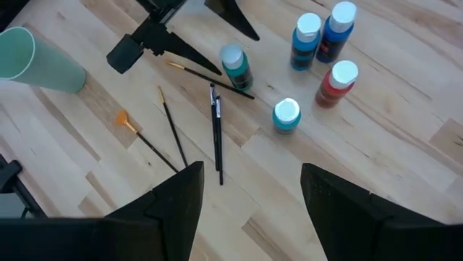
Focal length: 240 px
| vertical gripper jog to the cup in wrist frame | 26 mm up |
| jaw tip to the red paint bottle at x=338, y=82 distance | 193 mm |
| fingertips → the teal paint bottle at x=234, y=57 | 199 mm |
| approach-axis distance from the jaw tips to the cup | 258 mm |
| left or right from the fingertips to the cup | Left |
